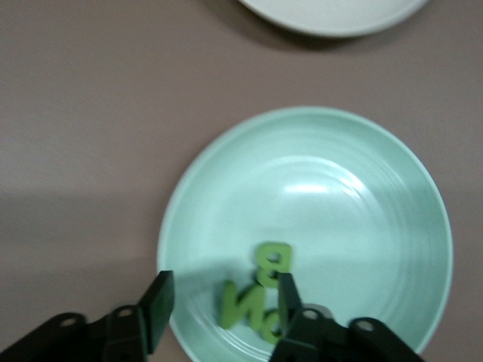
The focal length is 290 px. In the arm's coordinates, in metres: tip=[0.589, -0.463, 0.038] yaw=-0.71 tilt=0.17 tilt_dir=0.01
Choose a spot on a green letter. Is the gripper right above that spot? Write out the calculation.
Green letter: at (235, 307)
Spot straight below the gripper: (222, 277)
Error right in the image ≈ 0.008 m
Error up in the image ≈ -0.018 m
Image right, in the arm's axes = (cos(yaw), sin(yaw)) = (cos(-0.71), sin(-0.71)) = (0.758, -0.652)
Image up, in the arm's axes = (-sin(yaw), cos(yaw)) = (0.652, 0.758)
Move = error right × image right + error up × image up = 0.008 × (0.758, -0.652) + (-0.018) × (0.652, 0.758) = (-0.006, -0.019) m
Target = tip + move = (0.589, -0.463) + (-0.006, -0.019) = (0.583, -0.482) m
Distance to move = √((-0.006)² + (-0.019)²) = 0.01992 m
Lined up (within 0.02 m)? 0.01992 < 0.02, so yes
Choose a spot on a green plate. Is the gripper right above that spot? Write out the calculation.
Green plate: at (312, 179)
Spot straight below the gripper: (222, 277)
Error right in the image ≈ 0.064 m
Error up in the image ≈ 0.065 m
Image right, in the arm's axes = (cos(yaw), sin(yaw)) = (cos(-0.71), sin(-0.71)) = (0.758, -0.652)
Image up, in the arm's axes = (-sin(yaw), cos(yaw)) = (0.652, 0.758)
Move = error right × image right + error up × image up = 0.064 × (0.758, -0.652) + 0.065 × (0.652, 0.758) = (0.091, 0.008) m
Target = tip + move = (0.589, -0.463) + (0.091, 0.008) = (0.680, -0.455) m
Distance to move = √(0.091² + 0.008²) = 0.091 m
Lined up (within 0.02 m)? 0.091 ≥ 0.02, so no
